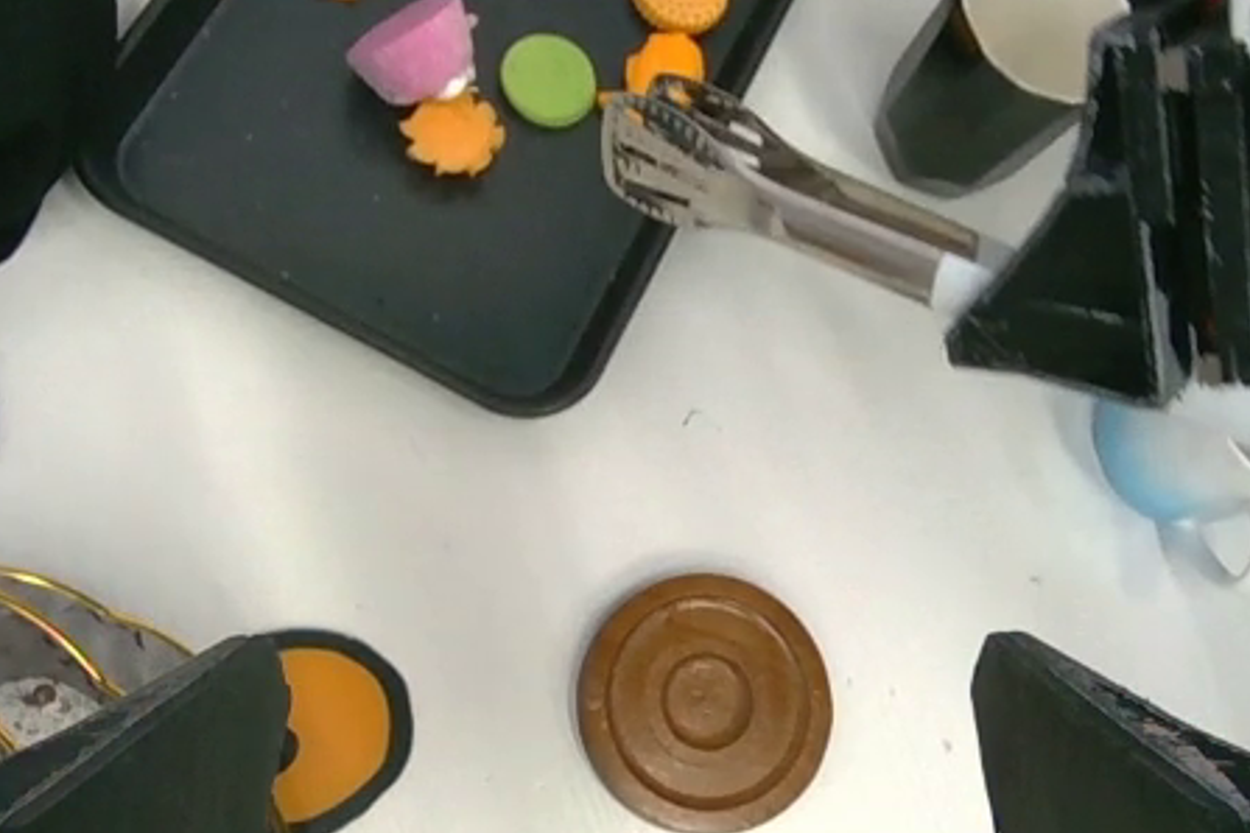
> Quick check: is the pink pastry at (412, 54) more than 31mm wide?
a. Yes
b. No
a
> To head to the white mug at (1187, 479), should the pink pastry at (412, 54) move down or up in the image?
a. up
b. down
b
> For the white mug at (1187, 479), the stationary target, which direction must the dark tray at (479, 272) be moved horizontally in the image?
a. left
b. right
b
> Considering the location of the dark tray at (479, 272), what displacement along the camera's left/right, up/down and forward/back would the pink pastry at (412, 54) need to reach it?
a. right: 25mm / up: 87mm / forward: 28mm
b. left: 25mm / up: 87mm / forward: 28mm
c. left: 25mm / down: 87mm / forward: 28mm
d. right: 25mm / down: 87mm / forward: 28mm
d
